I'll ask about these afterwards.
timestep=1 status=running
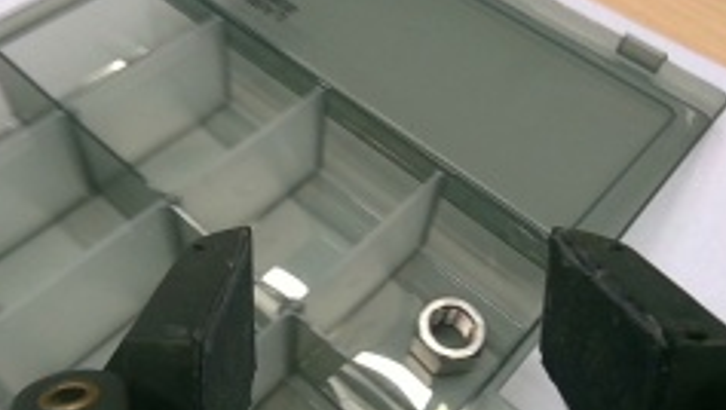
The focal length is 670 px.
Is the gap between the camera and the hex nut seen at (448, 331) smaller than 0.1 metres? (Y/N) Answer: N.
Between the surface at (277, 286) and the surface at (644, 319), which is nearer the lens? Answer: The surface at (644, 319).
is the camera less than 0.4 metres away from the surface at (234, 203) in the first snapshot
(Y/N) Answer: Y.
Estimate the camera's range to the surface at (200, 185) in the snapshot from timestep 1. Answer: 0.191 metres.
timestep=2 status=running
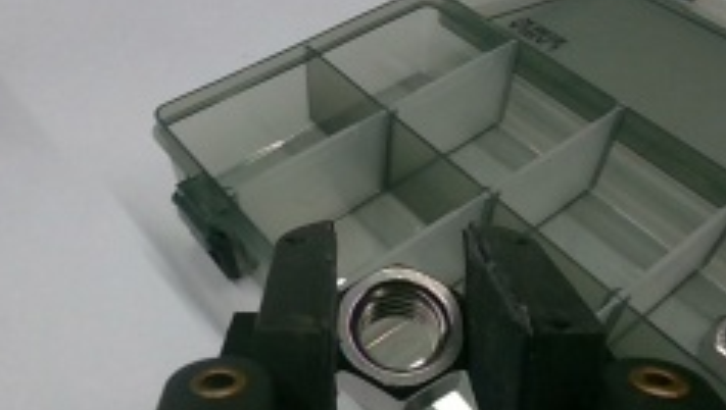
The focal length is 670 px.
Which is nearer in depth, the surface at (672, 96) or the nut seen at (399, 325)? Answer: The nut seen at (399, 325).
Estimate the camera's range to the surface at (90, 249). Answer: 0.239 metres.
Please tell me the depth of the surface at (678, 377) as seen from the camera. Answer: 0.065 metres.
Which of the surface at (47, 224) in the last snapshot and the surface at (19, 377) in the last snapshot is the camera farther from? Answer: The surface at (47, 224) in the last snapshot.
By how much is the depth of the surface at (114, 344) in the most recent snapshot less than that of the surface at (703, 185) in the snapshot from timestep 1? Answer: 0.048 metres.
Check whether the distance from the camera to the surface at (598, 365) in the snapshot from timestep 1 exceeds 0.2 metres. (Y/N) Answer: N.
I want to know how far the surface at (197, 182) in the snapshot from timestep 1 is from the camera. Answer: 0.188 metres.
